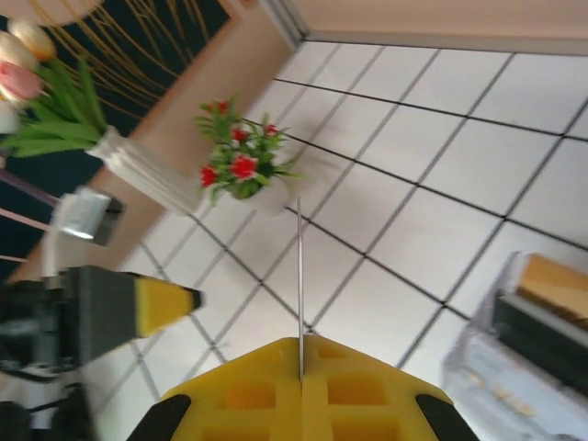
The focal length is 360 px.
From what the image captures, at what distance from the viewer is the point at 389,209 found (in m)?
0.412

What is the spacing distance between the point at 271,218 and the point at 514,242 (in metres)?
0.297

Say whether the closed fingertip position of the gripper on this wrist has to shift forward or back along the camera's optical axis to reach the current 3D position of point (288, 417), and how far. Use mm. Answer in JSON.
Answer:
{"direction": "back", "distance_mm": 36}

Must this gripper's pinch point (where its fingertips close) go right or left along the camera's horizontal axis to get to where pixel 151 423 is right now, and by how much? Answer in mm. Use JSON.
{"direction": "left", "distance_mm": 24}

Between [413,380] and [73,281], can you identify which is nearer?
[413,380]

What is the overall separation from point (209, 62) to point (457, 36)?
435mm

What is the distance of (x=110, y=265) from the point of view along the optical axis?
0.693m

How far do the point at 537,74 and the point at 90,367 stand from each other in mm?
729

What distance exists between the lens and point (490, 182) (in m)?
0.361

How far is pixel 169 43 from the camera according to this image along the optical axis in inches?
25.13

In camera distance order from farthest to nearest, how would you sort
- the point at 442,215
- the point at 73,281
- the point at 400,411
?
the point at 442,215 → the point at 73,281 → the point at 400,411

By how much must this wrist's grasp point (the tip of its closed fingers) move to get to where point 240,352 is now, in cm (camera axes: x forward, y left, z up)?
(33.5, 6.5, -11.7)

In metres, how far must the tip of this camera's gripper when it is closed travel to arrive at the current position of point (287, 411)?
0.035

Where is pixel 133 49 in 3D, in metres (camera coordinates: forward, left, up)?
(0.609, 0.271, 0.297)

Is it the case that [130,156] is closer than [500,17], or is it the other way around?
[500,17]

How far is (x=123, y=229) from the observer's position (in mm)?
705

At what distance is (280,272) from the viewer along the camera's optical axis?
1.489 ft

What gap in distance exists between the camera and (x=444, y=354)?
0.310 metres

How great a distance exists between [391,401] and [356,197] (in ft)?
1.293

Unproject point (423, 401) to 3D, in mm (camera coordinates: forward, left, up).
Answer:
(61, -22, -30)

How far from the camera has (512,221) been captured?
33.2cm

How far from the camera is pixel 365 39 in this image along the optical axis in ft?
1.964

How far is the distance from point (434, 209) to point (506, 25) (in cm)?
25.7

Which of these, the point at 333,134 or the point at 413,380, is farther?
the point at 333,134

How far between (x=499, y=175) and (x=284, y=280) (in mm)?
261

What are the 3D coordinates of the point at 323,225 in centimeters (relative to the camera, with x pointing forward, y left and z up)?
(45.2, -3.8, -0.1)

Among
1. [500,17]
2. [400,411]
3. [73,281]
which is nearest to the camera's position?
[400,411]
